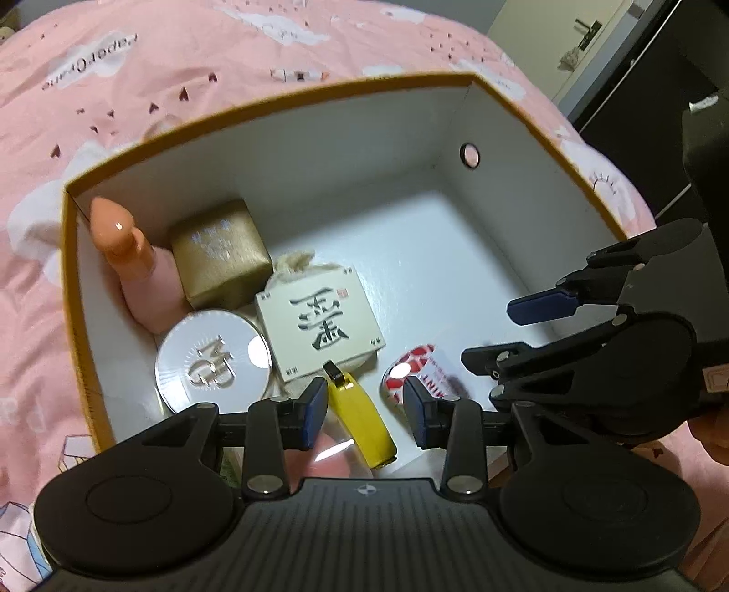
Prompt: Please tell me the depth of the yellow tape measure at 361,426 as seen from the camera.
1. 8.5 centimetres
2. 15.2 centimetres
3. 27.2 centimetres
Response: 2. 15.2 centimetres

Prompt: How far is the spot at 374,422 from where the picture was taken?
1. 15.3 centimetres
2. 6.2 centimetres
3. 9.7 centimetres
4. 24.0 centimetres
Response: 1. 15.3 centimetres

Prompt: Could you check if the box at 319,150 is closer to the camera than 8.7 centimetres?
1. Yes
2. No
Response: 2. No

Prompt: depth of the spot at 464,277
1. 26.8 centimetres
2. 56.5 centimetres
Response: 1. 26.8 centimetres

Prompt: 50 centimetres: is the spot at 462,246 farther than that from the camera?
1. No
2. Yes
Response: 1. No

